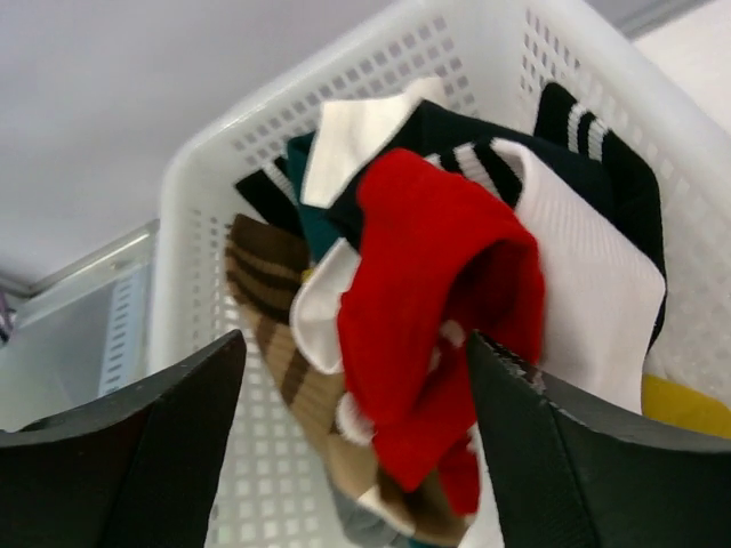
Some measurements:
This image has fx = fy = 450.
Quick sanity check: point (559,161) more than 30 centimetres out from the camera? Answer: no
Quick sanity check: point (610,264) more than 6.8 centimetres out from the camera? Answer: yes
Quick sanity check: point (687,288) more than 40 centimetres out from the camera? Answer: no
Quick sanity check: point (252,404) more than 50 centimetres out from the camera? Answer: no
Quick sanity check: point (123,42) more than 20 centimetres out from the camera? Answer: yes
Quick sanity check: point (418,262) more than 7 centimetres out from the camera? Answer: yes
